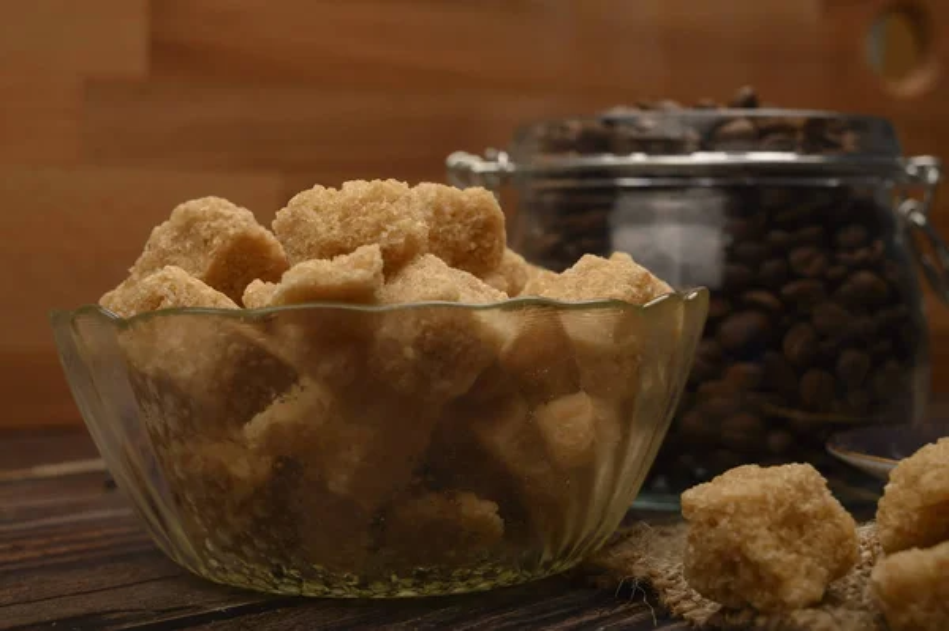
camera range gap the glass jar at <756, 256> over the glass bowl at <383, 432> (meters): 0.106
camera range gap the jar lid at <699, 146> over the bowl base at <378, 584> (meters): 0.104
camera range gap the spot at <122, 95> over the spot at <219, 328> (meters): 0.265
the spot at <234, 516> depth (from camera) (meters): 0.325
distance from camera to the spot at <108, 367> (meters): 0.336
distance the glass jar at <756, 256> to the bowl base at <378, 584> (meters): 0.144
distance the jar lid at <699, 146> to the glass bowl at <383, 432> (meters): 0.151
